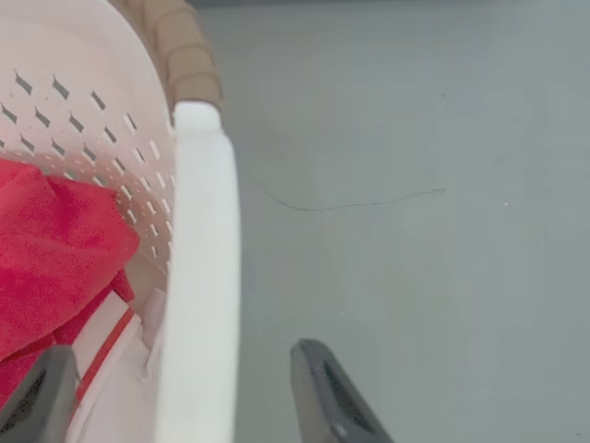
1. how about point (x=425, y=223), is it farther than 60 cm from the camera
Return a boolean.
False
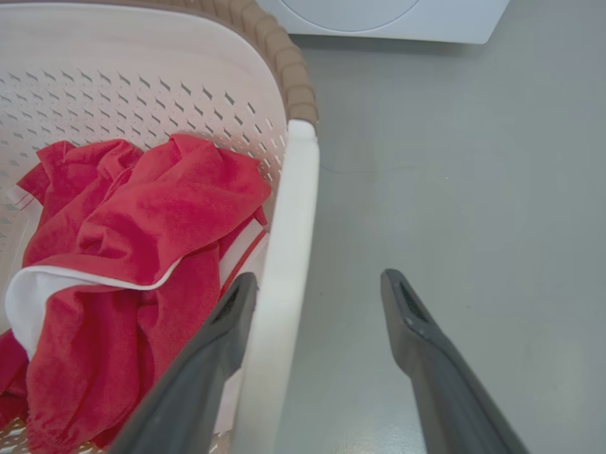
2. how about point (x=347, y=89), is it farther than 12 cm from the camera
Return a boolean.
True
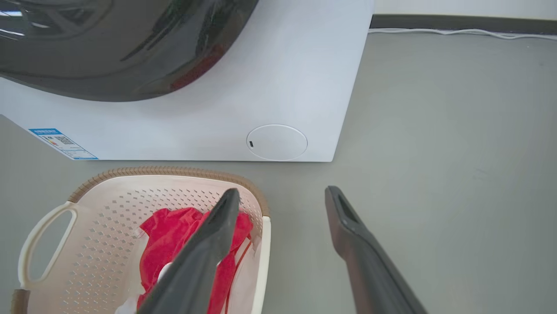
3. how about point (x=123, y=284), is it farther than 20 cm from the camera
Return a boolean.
True
